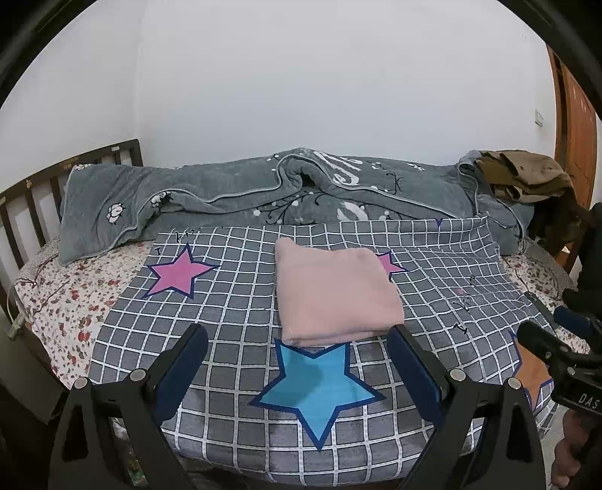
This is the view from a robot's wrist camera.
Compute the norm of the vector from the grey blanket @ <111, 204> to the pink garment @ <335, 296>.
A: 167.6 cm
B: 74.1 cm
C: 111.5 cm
B: 74.1 cm
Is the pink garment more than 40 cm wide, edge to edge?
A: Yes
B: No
B: No
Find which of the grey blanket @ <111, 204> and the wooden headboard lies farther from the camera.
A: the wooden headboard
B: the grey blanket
A: the wooden headboard
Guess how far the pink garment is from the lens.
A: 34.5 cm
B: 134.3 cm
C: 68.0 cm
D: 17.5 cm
A: 34.5 cm
